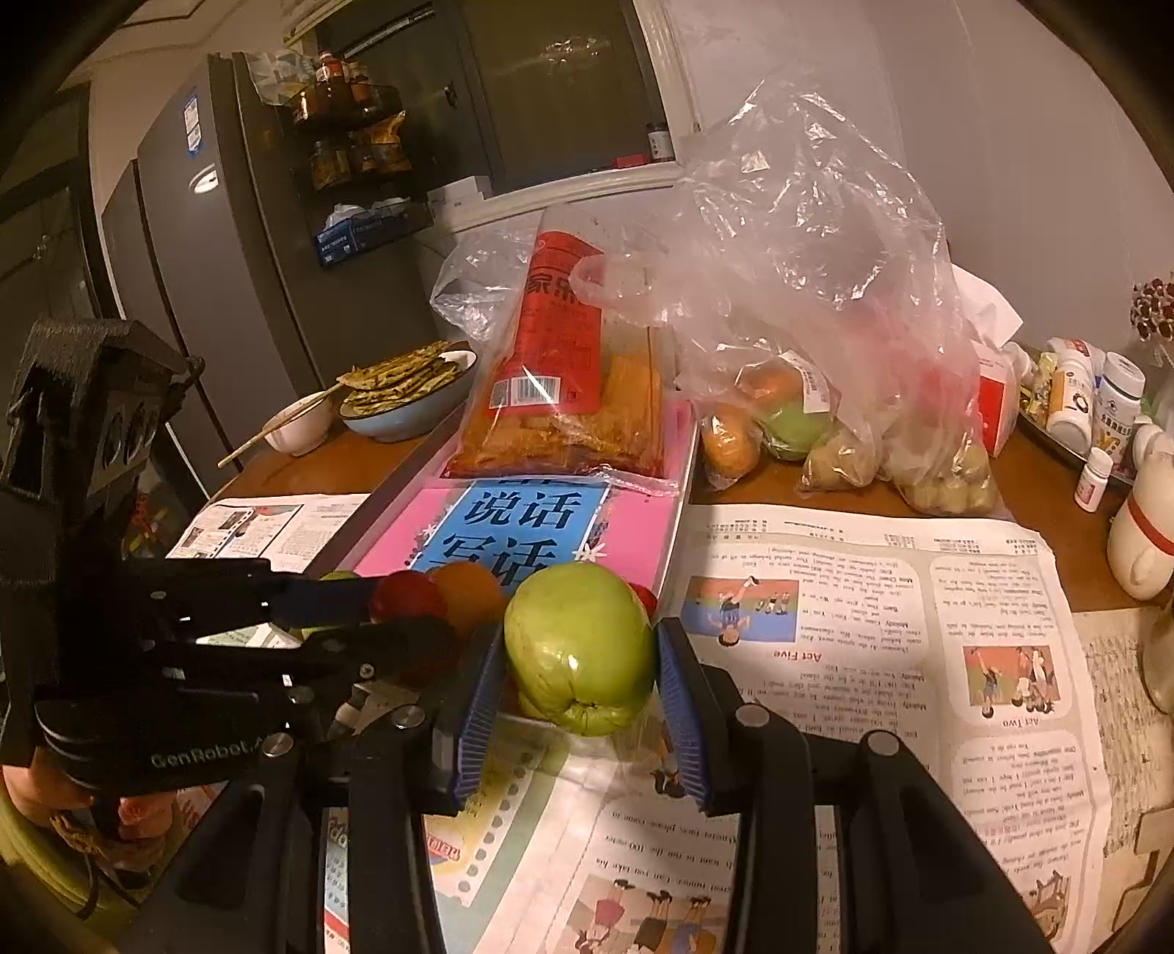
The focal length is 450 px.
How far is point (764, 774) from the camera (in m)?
0.06
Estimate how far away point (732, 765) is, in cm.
6.7
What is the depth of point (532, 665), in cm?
10.6
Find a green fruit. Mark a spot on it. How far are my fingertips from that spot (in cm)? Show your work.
Where the fingertips would meet: pixel (586, 637), depth ≈ 12.9 cm
Green fruit: pixel (580, 646), depth ≈ 10.2 cm
Ahead = object depth − fingertip depth = 10.2 − 12.9 = -2.7 cm
Right of the fingertips ≈ -0.2 cm
Down from the fingertips ≈ -0.5 cm
Distance = √(ahead² + right² + down²) = √((-2.7)² + (-0.2)² + (-0.5)²) = 2.8 cm
